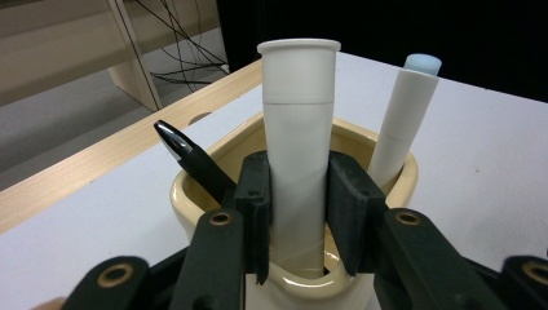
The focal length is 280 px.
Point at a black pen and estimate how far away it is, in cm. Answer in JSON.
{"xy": [195, 160], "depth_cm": 11.2}
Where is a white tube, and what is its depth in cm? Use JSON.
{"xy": [297, 147], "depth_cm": 8.9}
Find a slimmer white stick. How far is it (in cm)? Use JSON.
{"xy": [403, 116], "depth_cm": 9.5}
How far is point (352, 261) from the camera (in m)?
0.077
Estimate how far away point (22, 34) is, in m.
1.128
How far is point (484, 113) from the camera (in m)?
0.322
